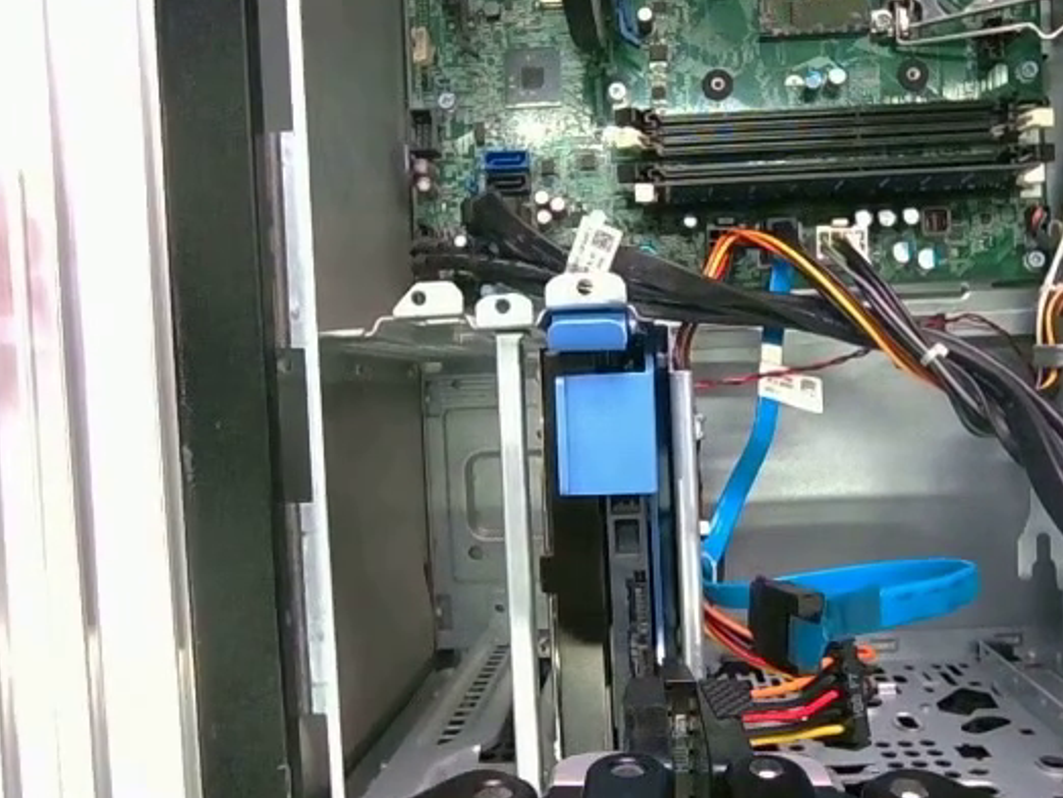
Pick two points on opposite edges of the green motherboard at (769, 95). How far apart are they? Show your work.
Real span ≈ 24.5 cm
Endpoints: (412, 95), (1041, 95)
Span in pixels = 1041 - 412 = 629 px
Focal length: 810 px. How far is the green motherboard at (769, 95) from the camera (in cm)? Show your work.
Depth = focal length × real span / span in pixels = 810 × 24.5 / 629 = 31.6 cm
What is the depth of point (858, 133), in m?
0.31
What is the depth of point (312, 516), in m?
0.17
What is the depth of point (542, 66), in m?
0.32
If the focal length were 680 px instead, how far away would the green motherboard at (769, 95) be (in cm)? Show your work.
Depth = focal length × real span / span in pixels = 680 × 24.5 / 629 = 26.5 cm
